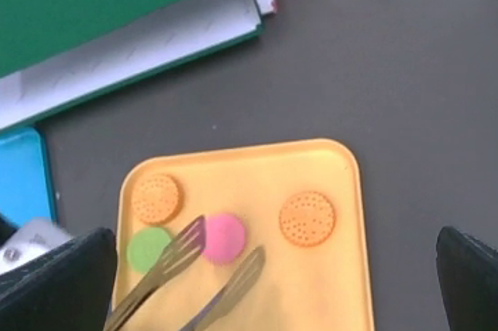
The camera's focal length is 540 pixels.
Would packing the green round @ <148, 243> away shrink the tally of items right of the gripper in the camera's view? no
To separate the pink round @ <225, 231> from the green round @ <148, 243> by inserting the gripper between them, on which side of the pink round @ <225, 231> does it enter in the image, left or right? left
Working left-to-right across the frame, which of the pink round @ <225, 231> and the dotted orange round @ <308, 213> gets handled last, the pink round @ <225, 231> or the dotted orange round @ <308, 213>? the dotted orange round
